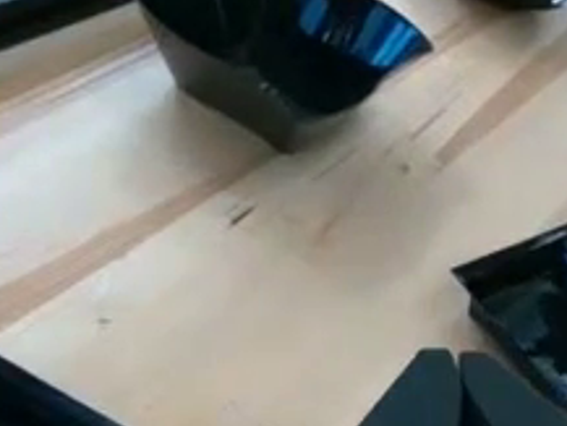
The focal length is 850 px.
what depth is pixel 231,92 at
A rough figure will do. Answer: 0.30 m.
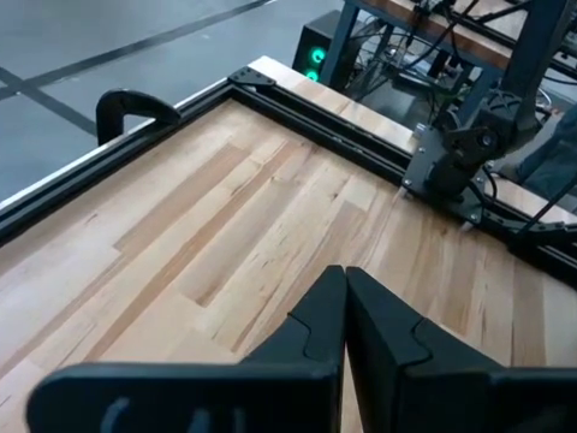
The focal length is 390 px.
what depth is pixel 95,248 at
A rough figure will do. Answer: 0.39 m.
